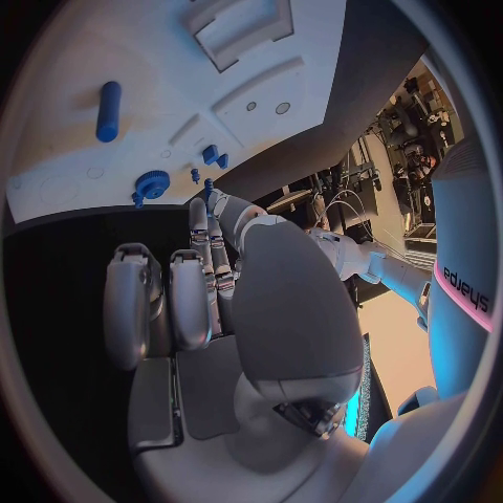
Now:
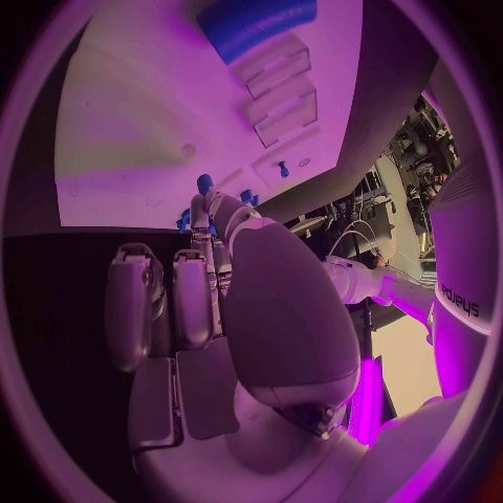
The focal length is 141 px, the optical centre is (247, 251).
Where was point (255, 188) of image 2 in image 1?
[220, 143]
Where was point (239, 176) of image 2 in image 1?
[196, 125]
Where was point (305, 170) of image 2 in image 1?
[285, 120]
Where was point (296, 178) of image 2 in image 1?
[274, 132]
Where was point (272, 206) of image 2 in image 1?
[249, 172]
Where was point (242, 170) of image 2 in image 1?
[199, 116]
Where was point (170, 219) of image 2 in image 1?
[123, 193]
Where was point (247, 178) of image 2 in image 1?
[208, 128]
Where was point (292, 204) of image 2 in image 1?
[273, 171]
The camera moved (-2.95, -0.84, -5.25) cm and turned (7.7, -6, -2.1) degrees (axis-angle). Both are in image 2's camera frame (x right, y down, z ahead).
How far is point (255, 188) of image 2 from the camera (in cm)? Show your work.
In image 1: (220, 143)
Lens distortion: too large to triangulate
Depth by eye ≈ 26.5 cm
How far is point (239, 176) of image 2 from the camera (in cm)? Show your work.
In image 1: (196, 125)
Lens distortion: too large to triangulate
Depth by eye ≈ 21.5 cm
